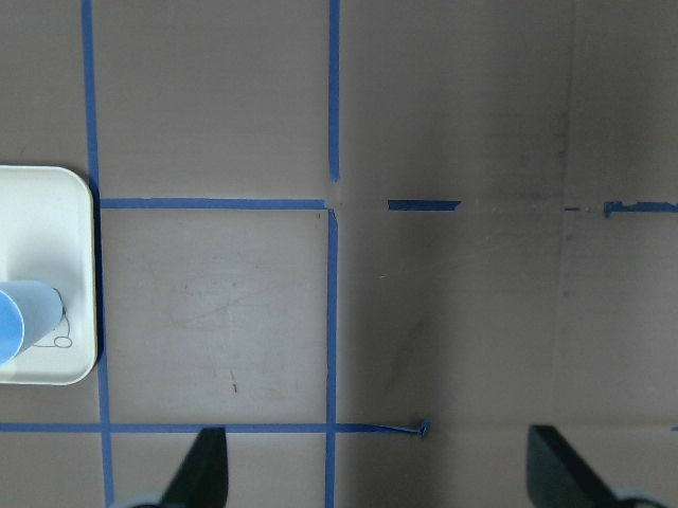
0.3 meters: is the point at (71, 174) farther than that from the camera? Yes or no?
yes

